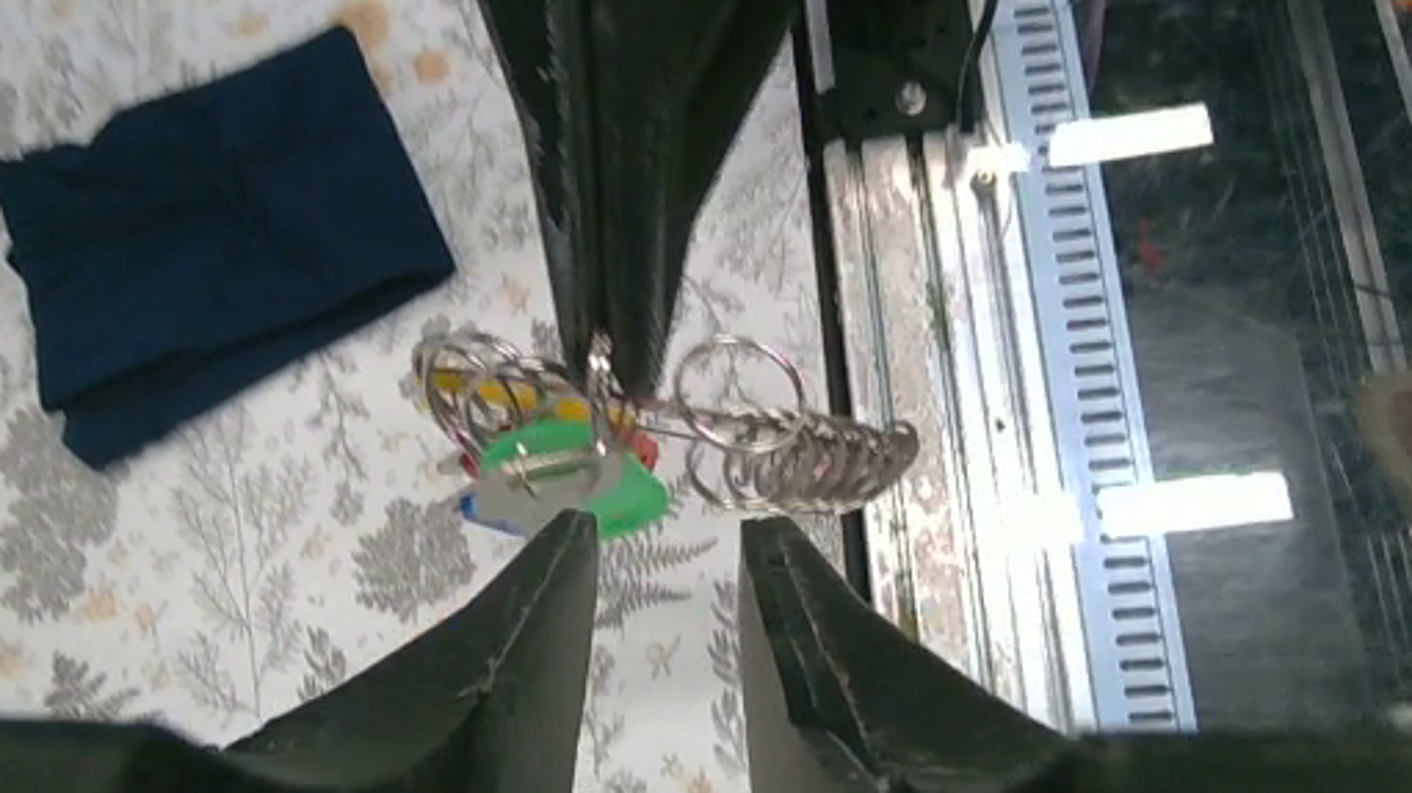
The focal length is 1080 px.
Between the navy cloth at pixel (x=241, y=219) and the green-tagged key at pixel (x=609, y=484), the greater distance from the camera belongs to the navy cloth.
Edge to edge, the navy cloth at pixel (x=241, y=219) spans 8.4 in.
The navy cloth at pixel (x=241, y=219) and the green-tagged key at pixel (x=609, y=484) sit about 17.6 in from each other.
